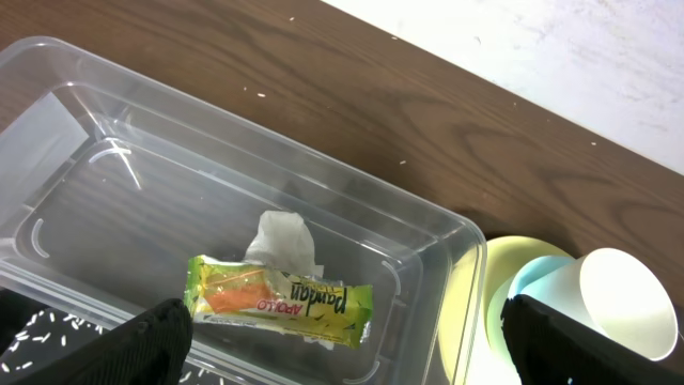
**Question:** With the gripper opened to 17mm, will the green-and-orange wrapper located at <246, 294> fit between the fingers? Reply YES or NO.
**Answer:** NO.

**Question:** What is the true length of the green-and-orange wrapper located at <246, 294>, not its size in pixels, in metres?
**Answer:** Approx. 0.132m.

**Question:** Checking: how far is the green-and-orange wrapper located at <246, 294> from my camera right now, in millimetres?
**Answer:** Approx. 242mm.

